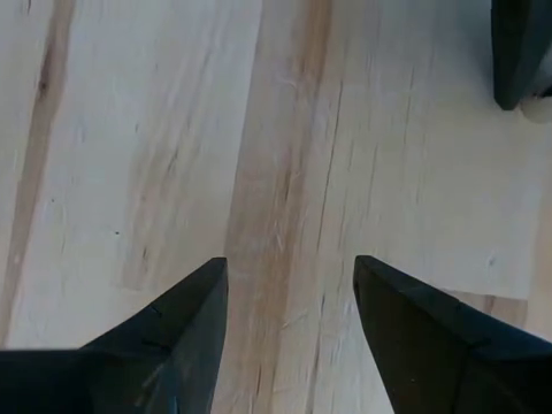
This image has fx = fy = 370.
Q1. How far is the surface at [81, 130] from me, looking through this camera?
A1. The camera is 150 mm from the surface at [81, 130].

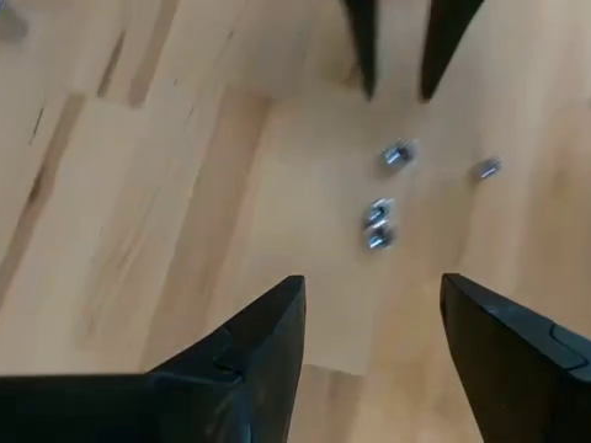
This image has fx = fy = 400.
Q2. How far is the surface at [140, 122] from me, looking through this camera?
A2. The camera is 256 mm from the surface at [140, 122].

